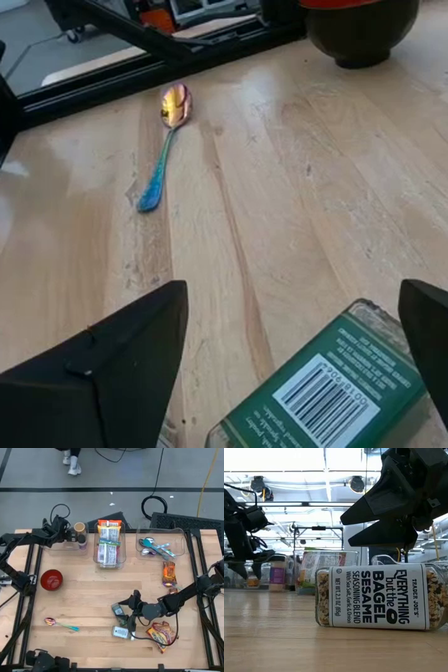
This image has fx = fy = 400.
Along the approach axis only, how far from the fingertips to the green packet near [342, 382], in inches? Leave out the unit.
0.6

teleop check: sideways distance from claw to the green packet near [342, 382], in inches? Leave out the unit. Count right as positive.
+0.8

Vertically, in the gripper's view, how far is the green packet near [342, 382] from the jaws' center line, in inches? Leave out the unit. Use signs: + is down.
+1.7

